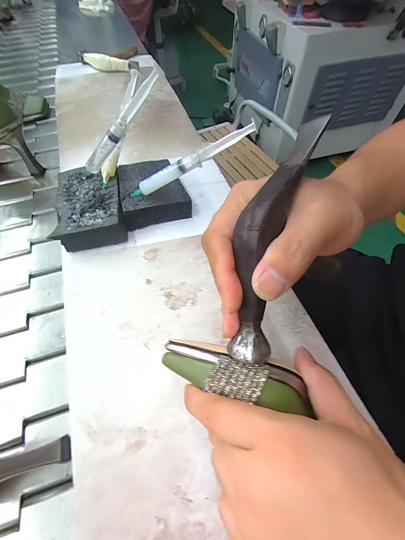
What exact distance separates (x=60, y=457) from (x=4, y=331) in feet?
0.579

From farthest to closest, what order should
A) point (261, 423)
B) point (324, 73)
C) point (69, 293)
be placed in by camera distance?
1. point (324, 73)
2. point (69, 293)
3. point (261, 423)

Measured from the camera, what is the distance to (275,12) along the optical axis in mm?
1165

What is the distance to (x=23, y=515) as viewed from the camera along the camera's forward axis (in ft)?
0.731

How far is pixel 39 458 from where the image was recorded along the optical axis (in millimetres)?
222

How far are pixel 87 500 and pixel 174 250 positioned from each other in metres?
0.243

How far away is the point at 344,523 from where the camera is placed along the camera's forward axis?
106mm

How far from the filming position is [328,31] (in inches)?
39.00

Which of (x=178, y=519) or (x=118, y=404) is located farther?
(x=118, y=404)

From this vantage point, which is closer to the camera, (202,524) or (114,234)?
(202,524)

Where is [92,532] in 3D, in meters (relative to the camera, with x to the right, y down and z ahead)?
(-0.080, 0.191, 0.178)

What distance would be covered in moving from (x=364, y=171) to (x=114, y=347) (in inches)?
11.09

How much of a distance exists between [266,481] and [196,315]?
0.161m

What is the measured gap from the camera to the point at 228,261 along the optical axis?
0.501ft

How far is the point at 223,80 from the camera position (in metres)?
2.072

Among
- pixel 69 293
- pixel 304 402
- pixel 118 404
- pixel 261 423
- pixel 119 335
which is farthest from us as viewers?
pixel 69 293

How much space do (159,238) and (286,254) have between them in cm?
21.7

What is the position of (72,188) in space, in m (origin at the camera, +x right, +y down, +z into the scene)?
(-0.175, -0.110, 0.330)

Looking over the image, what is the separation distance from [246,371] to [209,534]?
0.126 m

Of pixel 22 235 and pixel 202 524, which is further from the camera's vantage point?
pixel 22 235

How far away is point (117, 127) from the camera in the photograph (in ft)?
0.926

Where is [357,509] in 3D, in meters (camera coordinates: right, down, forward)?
(0.068, 0.105, 0.107)

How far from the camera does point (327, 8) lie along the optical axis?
3.343 feet
